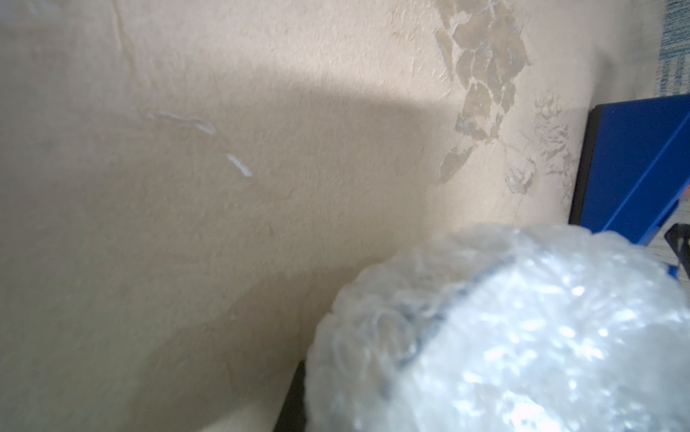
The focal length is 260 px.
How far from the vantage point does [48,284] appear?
5.9 cm

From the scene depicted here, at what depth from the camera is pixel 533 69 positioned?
17.5 cm

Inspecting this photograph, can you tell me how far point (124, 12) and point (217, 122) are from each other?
0.100 ft

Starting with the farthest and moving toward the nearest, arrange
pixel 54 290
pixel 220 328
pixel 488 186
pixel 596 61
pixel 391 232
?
pixel 596 61
pixel 488 186
pixel 391 232
pixel 220 328
pixel 54 290

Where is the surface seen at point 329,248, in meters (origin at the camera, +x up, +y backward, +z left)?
(-0.012, -0.103, 0.007)

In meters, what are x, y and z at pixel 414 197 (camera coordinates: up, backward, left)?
(0.009, -0.129, -0.034)

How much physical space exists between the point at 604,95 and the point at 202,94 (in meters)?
0.356

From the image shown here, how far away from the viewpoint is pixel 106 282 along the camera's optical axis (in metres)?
0.065

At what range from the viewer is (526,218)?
0.678 ft

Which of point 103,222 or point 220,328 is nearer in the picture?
point 103,222

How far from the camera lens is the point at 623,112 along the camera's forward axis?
241mm

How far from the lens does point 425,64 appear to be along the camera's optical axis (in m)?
0.119

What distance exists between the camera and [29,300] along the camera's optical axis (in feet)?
0.189

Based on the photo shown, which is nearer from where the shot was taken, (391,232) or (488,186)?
(391,232)

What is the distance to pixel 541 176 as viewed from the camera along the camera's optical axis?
209 millimetres

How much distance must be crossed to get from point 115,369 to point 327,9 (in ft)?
0.408

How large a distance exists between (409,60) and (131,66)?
0.102 metres

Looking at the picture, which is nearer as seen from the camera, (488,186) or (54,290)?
(54,290)

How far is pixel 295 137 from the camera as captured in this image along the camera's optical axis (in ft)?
0.289

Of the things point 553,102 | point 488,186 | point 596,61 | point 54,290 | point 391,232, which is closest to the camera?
point 54,290

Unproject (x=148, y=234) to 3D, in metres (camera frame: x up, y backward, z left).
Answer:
(-0.005, -0.069, 0.055)

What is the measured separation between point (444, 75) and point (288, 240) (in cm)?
10.7

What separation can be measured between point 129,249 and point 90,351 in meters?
0.028
